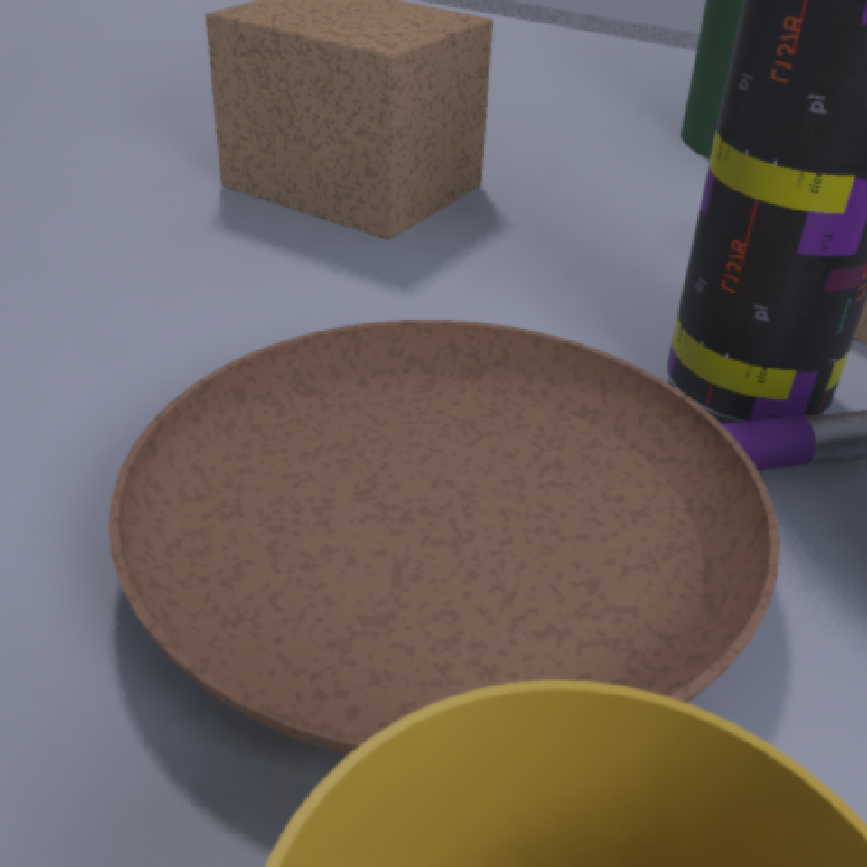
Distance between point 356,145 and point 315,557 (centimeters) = 20 cm
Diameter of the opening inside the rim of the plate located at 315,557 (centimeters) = 16 cm
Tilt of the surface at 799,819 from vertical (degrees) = 0°
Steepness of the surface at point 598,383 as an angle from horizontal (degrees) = 53°
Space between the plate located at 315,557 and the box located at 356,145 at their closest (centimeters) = 10 cm
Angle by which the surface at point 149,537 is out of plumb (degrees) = 45°
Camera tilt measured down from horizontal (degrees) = 36°
